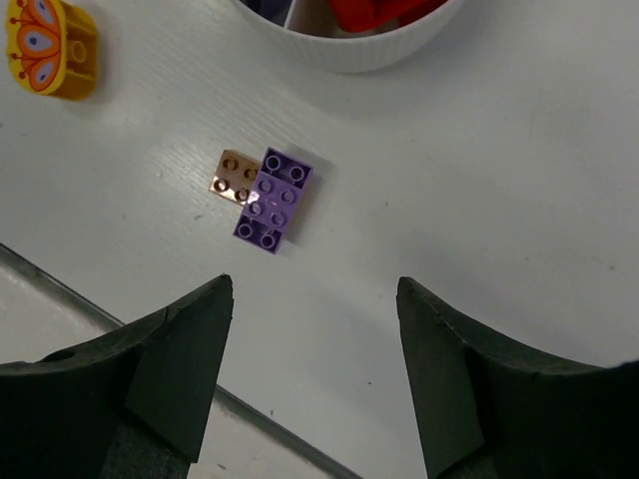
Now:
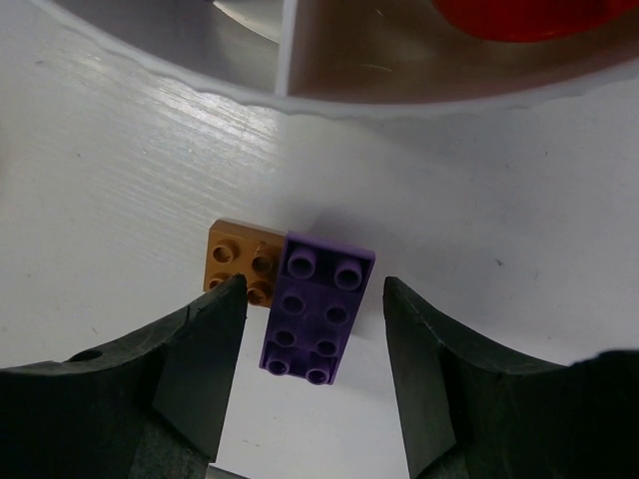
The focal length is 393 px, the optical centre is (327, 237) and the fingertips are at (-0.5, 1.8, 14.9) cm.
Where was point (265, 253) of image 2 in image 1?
[252, 167]
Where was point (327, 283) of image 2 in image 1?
[285, 175]
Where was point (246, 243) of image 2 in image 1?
[242, 162]
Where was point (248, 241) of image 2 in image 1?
[244, 162]
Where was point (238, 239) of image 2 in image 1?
[239, 157]
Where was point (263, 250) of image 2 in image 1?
[252, 167]
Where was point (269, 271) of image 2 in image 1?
[253, 176]
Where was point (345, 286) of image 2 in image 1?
[295, 178]
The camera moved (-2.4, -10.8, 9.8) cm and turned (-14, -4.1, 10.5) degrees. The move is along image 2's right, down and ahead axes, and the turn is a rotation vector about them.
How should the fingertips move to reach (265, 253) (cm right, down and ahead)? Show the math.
In image 1: (252, 167)
Lens distortion: small
Corrected for the turn = (252, 167) rotated by (14, 4.1, -10.5) degrees = (255, 77)
Parallax in y = 77 − 253 = -176 px
Pixels from centre = 77 − 237 = -160 px
Depth = (focal length × move down − pixels from centre × move ahead) ÷ parallax = (393 × (-10.8) − (-160) × 9.8) ÷ (-176) = (-4244.4 − (-1568)) ÷ (-176) = -2676.4 ÷ (-176) = 15.2 cm
Right of the camera = (x − centre x) × depth ÷ focal length = (265 − 327) × 15.2 ÷ 393 = -2.4 cm
Down from the camera = (y − centre y) × depth ÷ focal length = (253 − 237) × 15.2 ÷ 393 = 0.6 cm
Offset = (right, down, depth) − fingertips = (-2.4, 0.6, 15.2) − (-0.5, 1.8, 14.9) = (-1.9, -1.2, 0.3) cm
Would the fingertips close on that exact spot? maybe
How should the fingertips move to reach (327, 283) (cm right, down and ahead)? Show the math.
In image 1: (285, 175)
Lens distortion: small
Corrected for the turn = (285, 175) rotated by (14, 4.1, -10.5) degrees = (291, 79)
Parallax in y = 79 − 283 = -204 px
Pixels from centre = 79 − 237 = -158 px
Depth = (focal length × move down − pixels from centre × move ahead) ÷ parallax = (393 × (-10.8) − (-158) × 9.8) ÷ (-204) = (-4244.4 − (-1548.4)) ÷ (-204) = -2696 ÷ (-204) = 13.2 cm
Right of the camera = (x − centre x) × depth ÷ focal length = (327 − 327) × 13.2 ÷ 393 = 0.0 cm
Down from the camera = (y − centre y) × depth ÷ focal length = (283 − 237) × 13.2 ÷ 393 = 1.5 cm
Offset = (right, down, depth) − fingertips = (0.0, 1.5, 13.2) − (-0.5, 1.8, 14.9) = (0.5, -0.3, -1.7) cm
Would the fingertips close on that exact spot? maybe
